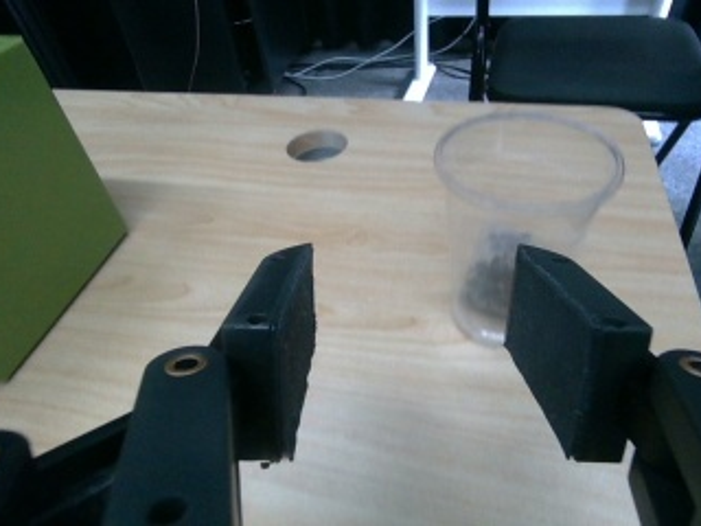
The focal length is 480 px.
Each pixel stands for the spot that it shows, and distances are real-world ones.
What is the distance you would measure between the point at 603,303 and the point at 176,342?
225mm

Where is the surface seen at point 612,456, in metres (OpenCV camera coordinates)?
(0.043, 0.032, 0.077)

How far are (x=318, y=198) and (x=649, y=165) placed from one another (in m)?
0.232

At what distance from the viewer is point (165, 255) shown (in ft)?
1.012

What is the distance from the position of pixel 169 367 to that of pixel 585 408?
0.064 meters

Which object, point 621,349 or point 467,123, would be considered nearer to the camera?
point 621,349

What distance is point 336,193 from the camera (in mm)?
336

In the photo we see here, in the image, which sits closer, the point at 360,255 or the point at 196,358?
the point at 196,358

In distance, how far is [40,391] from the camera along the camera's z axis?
0.794 ft

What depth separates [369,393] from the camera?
22.0 cm

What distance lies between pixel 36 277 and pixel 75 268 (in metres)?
0.027

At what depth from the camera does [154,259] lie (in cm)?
30.6

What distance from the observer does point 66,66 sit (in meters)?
1.400

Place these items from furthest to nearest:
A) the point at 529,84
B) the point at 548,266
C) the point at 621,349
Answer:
the point at 529,84 > the point at 548,266 > the point at 621,349

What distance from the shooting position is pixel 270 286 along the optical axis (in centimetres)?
8.4

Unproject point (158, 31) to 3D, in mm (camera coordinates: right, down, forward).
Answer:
(-571, -691, 1432)

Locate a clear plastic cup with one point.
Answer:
(529, 207)

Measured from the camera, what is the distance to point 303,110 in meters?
0.437
